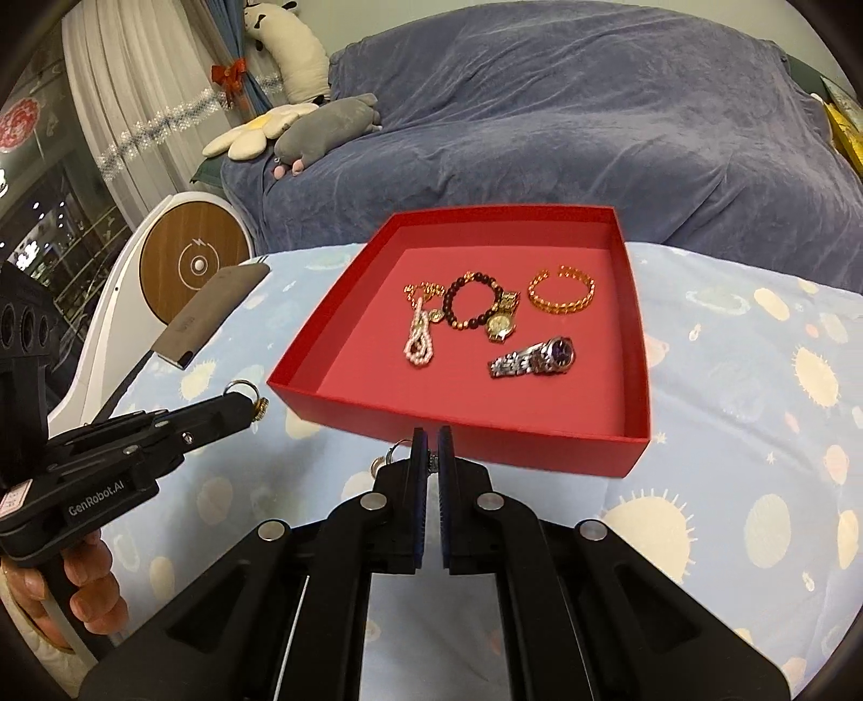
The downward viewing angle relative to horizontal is 46 deg.
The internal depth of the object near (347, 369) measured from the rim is 1.8 inches.
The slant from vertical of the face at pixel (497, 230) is 4 deg.
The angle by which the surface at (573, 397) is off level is 1 deg.
